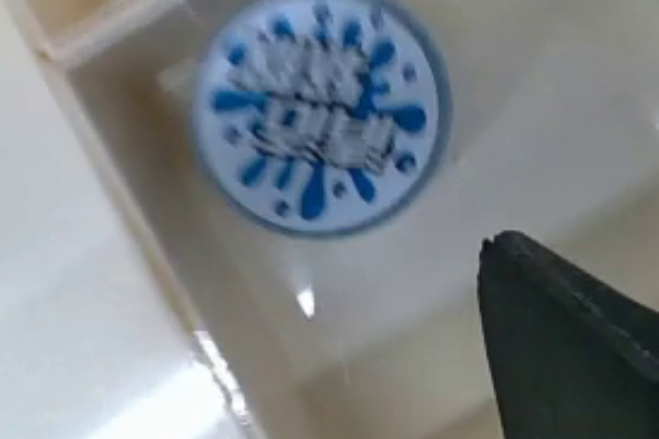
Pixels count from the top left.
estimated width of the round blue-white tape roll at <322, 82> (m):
0.064
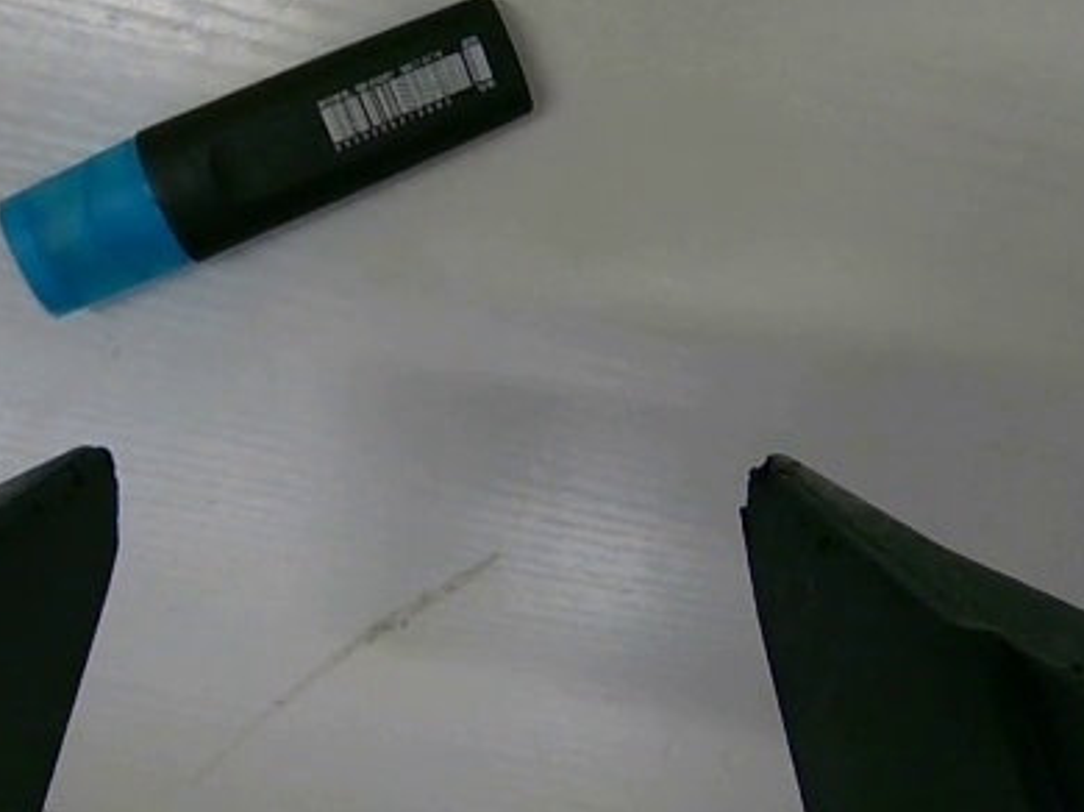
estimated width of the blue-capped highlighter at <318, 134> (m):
0.026
